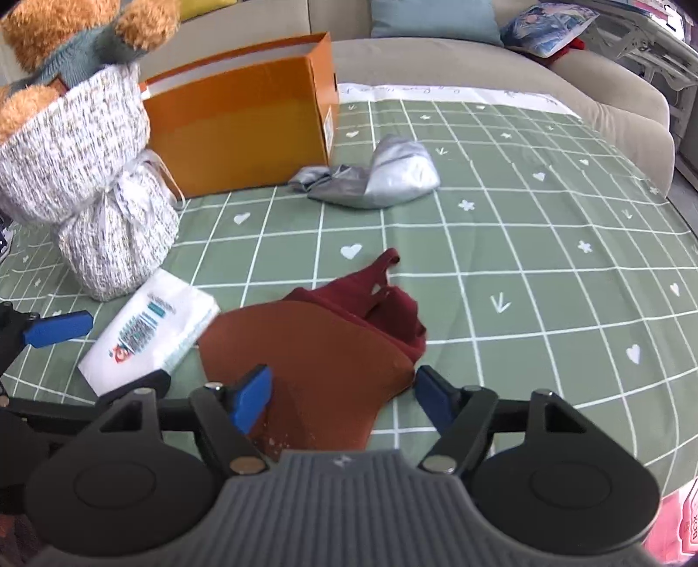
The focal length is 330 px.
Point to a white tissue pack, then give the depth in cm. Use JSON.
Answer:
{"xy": [148, 332], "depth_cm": 18.1}

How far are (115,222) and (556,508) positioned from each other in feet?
0.884

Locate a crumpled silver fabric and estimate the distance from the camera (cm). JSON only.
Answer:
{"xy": [380, 175], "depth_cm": 23.1}

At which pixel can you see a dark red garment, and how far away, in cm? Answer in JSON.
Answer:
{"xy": [384, 301], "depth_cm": 18.2}

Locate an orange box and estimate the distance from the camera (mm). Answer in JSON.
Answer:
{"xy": [244, 118], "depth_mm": 231}

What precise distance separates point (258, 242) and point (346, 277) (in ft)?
0.270

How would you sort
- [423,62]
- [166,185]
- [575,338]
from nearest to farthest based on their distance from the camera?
1. [575,338]
2. [166,185]
3. [423,62]

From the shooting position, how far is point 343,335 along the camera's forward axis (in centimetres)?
16.8

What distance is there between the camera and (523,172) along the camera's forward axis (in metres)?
0.273

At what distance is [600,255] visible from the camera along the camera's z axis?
19.9cm

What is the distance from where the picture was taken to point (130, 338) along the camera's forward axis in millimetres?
178

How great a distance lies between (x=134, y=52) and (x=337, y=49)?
0.775m

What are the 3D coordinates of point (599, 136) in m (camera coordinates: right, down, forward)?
(0.383, -0.237, 0.336)

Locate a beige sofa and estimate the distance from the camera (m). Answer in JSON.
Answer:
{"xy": [480, 66], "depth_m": 0.543}

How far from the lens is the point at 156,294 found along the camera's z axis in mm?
200

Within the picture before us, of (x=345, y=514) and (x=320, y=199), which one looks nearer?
(x=345, y=514)

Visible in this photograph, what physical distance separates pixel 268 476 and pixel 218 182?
28.5 cm

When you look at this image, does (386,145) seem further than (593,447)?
Yes

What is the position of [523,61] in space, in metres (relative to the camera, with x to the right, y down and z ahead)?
(0.480, -0.625, 0.614)

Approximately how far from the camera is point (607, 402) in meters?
0.133

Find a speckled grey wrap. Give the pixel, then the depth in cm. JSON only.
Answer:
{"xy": [92, 192], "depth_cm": 15.8}

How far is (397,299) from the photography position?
0.179 m

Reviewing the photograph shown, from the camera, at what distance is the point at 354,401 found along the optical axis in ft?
0.496
